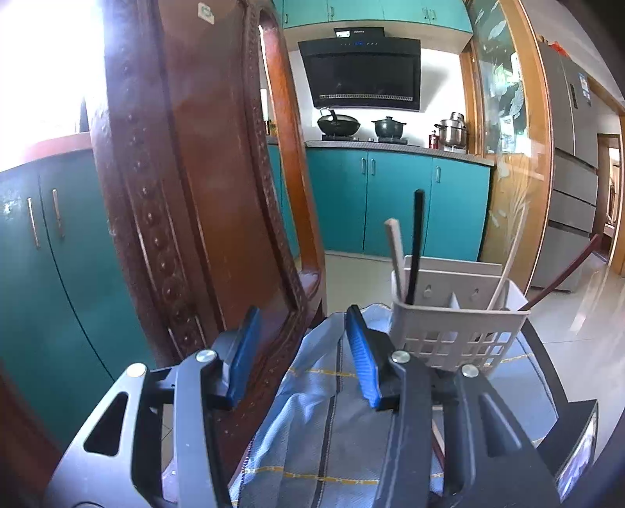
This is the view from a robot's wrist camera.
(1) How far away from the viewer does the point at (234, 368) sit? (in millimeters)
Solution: 72
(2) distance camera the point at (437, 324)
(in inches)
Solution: 6.6
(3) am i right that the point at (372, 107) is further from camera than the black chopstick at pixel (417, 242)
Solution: Yep
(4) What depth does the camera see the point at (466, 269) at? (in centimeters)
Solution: 21.4
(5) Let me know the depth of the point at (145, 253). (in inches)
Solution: 3.7
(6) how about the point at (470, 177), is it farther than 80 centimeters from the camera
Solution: Yep
